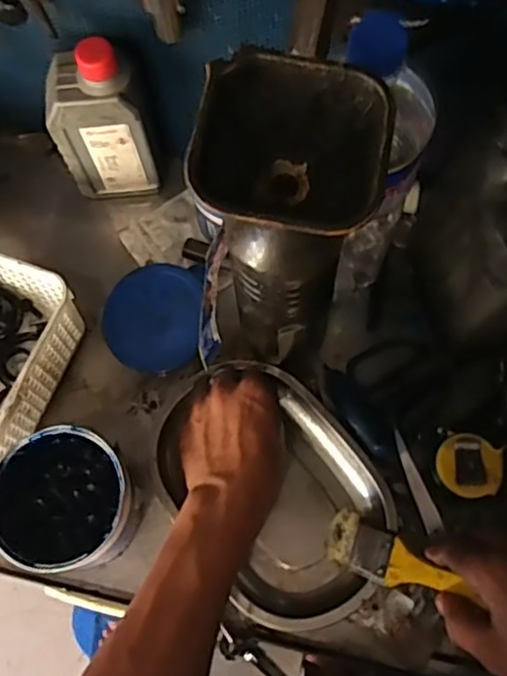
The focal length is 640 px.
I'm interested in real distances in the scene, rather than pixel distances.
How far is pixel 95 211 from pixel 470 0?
407 millimetres

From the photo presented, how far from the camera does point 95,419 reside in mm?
587

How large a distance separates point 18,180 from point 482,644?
0.592m

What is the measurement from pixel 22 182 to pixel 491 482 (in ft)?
1.777

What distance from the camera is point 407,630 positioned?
52.0 cm

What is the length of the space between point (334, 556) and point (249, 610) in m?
0.078

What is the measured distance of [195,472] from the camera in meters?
0.484

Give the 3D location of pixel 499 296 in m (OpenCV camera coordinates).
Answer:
(0.182, -0.031, 0.476)

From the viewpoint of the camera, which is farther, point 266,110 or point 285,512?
point 285,512

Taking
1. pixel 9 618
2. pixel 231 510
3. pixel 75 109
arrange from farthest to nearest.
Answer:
pixel 9 618, pixel 75 109, pixel 231 510

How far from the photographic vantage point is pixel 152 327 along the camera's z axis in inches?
23.55

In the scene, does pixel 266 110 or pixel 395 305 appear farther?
pixel 395 305

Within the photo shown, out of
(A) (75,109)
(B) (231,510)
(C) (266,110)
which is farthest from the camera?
(A) (75,109)

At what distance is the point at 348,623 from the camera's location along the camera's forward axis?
0.524 m

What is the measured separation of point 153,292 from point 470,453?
1.029ft

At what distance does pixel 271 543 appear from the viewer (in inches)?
21.50

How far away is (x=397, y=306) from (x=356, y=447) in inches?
5.83

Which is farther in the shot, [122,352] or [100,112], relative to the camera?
[122,352]

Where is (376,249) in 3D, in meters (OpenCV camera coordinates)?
(0.114, -0.081, 0.589)

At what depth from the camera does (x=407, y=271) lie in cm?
61.4

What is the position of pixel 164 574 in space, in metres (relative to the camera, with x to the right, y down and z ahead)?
(-0.058, 0.153, 0.423)

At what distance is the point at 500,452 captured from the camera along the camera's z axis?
53.5 centimetres

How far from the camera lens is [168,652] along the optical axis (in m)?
0.395
